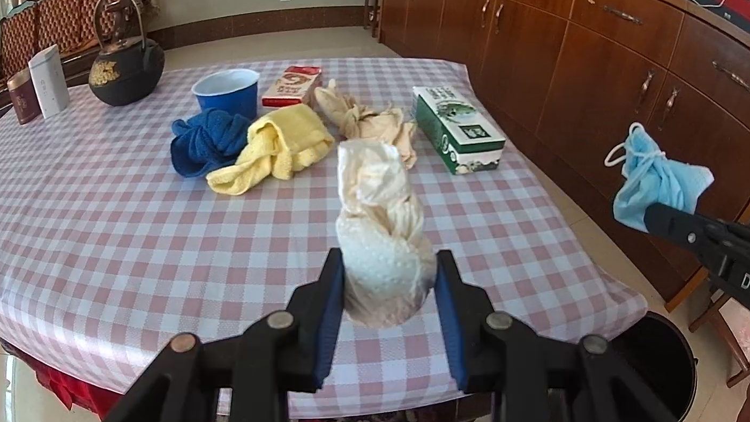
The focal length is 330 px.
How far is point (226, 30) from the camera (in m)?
2.223
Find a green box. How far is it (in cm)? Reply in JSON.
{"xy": [464, 138], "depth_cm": 30.2}
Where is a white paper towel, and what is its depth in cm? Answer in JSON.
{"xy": [390, 261], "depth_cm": 10.2}
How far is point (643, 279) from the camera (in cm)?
75.2
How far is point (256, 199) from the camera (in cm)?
27.1
